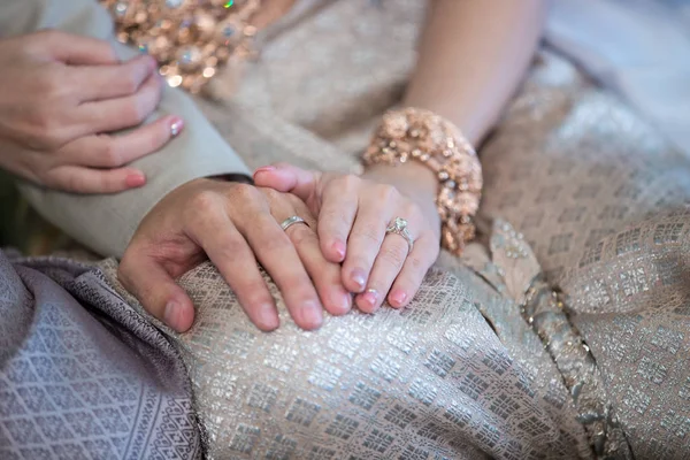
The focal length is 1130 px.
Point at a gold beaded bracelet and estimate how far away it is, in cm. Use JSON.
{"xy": [441, 160], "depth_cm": 57.6}
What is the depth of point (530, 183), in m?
0.577
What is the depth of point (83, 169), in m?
0.535
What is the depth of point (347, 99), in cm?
65.1
